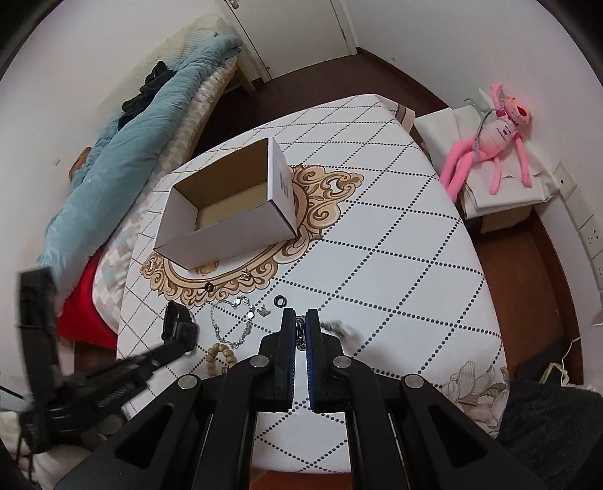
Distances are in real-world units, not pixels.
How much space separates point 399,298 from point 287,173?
0.203m

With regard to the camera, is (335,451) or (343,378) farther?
(335,451)

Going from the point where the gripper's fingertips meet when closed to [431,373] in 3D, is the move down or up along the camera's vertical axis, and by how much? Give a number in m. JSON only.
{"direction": "down", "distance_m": 0.066}

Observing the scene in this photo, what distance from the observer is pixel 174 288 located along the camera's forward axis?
311 mm

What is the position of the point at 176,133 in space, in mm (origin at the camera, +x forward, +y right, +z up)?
(633, -421, 419)

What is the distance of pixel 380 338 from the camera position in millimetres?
191

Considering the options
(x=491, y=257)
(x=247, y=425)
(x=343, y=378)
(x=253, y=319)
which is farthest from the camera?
(x=491, y=257)

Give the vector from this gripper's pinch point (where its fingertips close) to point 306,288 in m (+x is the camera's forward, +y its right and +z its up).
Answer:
(0.109, 0.006, 0.003)

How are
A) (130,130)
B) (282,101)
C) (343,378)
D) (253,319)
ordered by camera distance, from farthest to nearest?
(282,101)
(130,130)
(253,319)
(343,378)

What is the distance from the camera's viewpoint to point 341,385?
0.070 m

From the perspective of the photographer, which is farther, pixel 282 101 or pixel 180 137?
pixel 282 101

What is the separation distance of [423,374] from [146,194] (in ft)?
2.172

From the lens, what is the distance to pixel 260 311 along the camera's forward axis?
0.803 feet

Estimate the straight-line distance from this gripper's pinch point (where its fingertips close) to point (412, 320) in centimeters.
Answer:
11.9

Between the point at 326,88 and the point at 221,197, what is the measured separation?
144.1 cm

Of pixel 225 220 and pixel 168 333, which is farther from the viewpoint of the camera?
pixel 168 333

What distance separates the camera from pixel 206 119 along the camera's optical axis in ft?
2.759

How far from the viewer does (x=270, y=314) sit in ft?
0.788

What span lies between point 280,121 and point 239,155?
0.602 ft

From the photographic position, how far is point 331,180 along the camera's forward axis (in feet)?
0.953

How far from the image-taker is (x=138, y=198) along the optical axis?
1.589ft

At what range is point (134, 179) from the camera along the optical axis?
17.93 inches

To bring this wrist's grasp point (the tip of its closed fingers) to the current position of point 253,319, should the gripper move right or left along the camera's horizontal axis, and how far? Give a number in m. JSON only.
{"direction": "left", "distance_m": 0.052}

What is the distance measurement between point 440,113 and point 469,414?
819mm

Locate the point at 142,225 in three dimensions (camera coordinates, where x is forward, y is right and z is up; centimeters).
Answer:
(43.7, -35.6, 6.9)

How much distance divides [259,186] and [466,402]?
36.9 cm

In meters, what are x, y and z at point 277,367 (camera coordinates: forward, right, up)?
(0.078, -0.008, -0.041)
